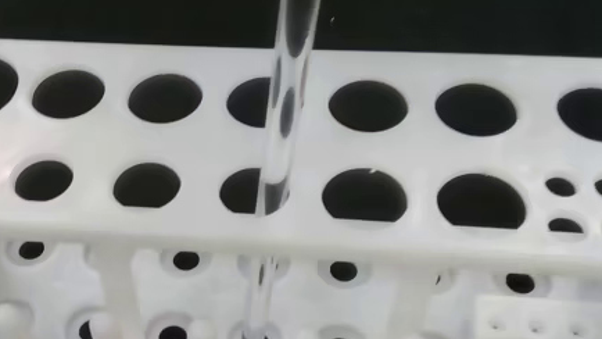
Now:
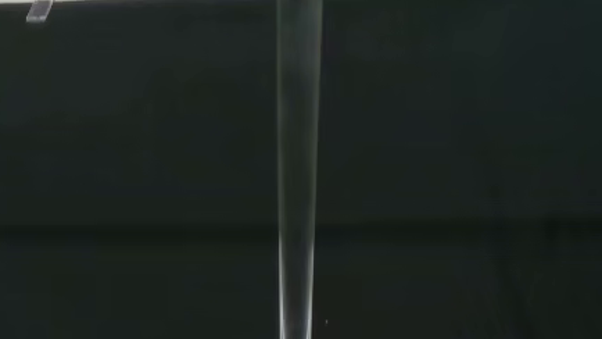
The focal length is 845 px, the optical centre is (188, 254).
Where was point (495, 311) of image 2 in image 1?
[525, 14]
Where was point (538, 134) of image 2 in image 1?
out of view
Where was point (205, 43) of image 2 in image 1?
out of view
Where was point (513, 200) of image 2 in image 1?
out of view
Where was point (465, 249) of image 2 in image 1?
out of view
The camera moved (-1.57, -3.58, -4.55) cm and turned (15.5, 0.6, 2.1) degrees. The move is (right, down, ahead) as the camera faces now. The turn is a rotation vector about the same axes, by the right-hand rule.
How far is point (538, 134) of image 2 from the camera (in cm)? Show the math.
Match in image 1: out of view, so can't triangulate
Estimated depth ≈ 55.7 cm
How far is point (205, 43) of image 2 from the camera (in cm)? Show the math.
Match in image 1: out of view, so can't triangulate
Estimated depth ≈ 69.6 cm
